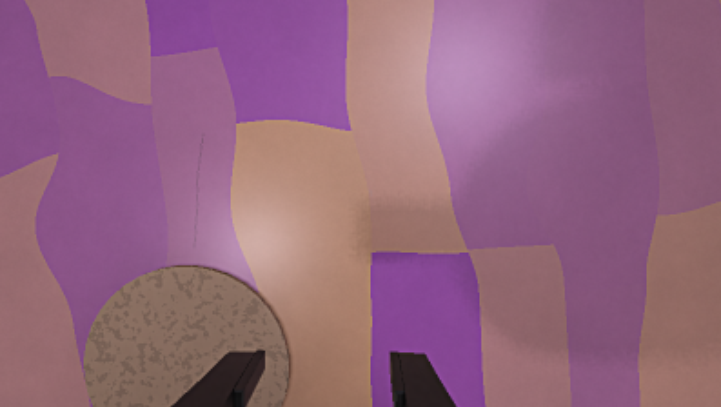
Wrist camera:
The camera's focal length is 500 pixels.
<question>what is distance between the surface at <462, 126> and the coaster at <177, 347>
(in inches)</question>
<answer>6.7 in</answer>
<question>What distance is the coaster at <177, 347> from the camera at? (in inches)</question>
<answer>9.3 in</answer>
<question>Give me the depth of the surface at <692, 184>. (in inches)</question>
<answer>9.1 in</answer>
